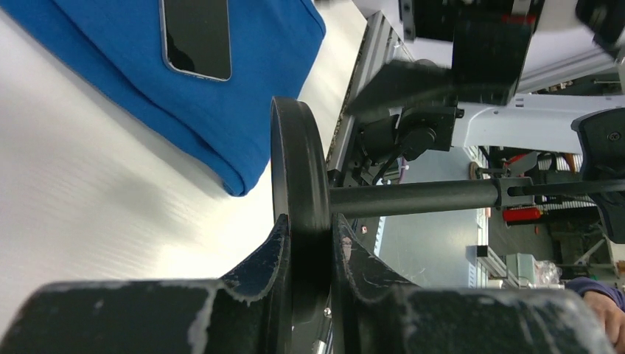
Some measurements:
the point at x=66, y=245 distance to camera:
21.8 centimeters
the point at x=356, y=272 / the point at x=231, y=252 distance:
25.1 centimeters
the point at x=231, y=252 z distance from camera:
30.7 centimeters
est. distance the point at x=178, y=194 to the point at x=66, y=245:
8.6 centimeters
